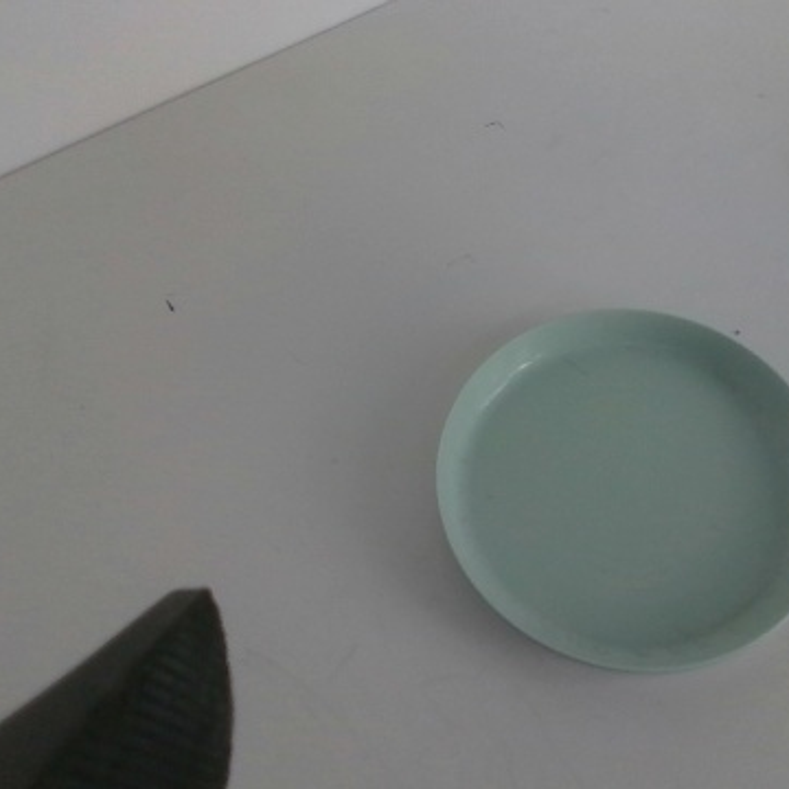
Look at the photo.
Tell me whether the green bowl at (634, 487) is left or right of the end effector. Right.
